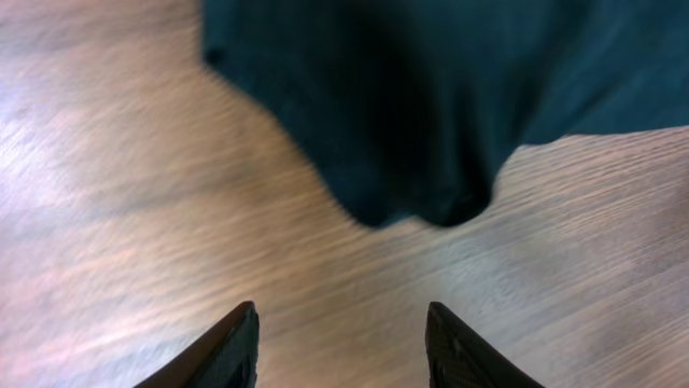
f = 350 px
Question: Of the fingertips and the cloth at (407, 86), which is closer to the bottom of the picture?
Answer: The fingertips

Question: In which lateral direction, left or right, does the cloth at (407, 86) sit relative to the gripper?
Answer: Right

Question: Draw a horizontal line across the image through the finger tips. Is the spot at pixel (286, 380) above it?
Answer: No

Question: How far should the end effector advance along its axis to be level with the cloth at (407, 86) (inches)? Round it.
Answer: 3 inches

